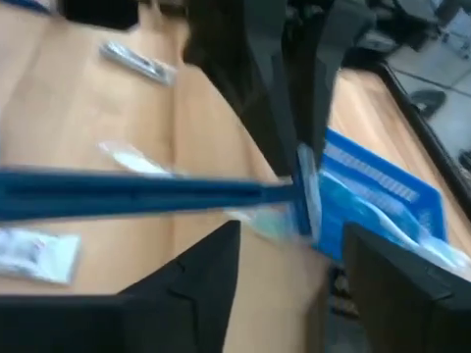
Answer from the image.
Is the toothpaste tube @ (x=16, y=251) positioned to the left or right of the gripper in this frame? left
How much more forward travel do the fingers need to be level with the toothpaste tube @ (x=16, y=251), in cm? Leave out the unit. 6.7
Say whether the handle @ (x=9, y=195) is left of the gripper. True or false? True
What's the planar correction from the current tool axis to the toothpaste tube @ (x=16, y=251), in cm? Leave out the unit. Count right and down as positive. -16.2, 5.3
